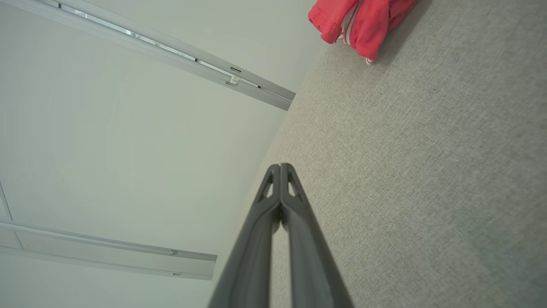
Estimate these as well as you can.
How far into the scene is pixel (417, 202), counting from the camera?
15.2 cm

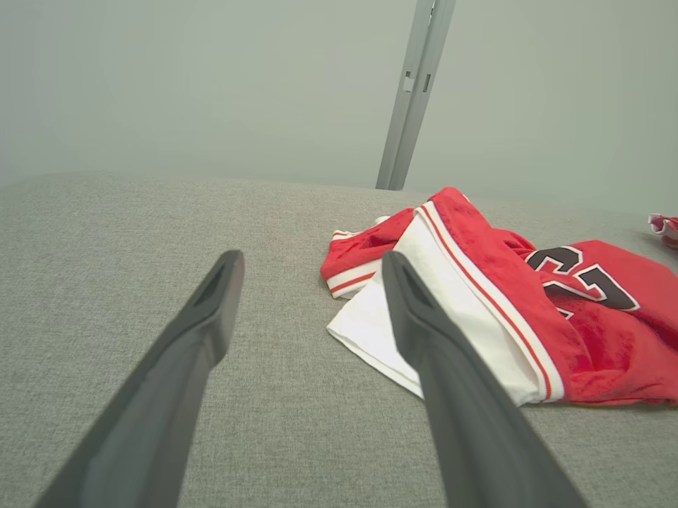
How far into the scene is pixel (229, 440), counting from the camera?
17.7 cm

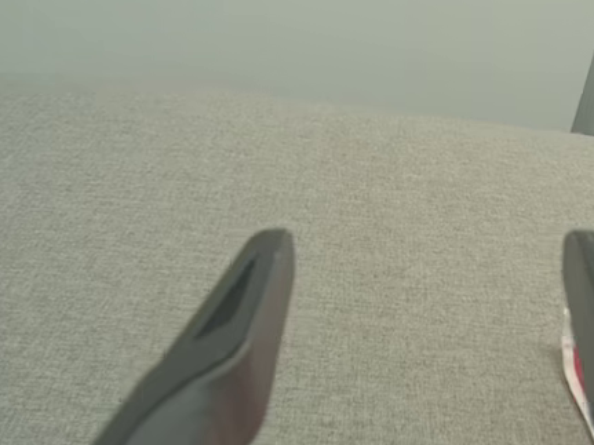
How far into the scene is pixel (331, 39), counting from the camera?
70.6 cm

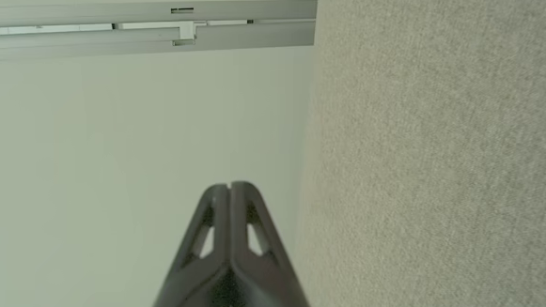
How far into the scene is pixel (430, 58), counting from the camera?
24.1 cm

